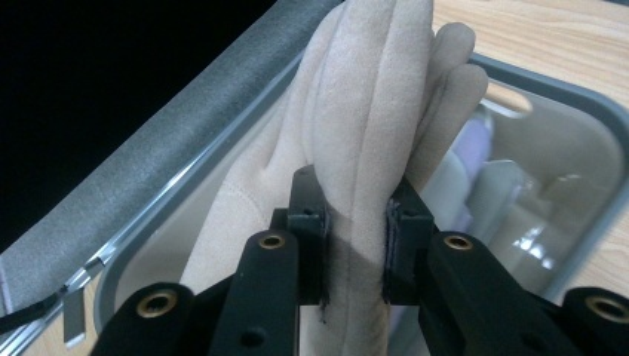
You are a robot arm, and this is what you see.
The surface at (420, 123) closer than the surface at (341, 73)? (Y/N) N
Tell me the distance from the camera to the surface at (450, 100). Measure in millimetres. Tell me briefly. I'd say 96 mm.
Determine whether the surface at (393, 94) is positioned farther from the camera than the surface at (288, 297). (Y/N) Y
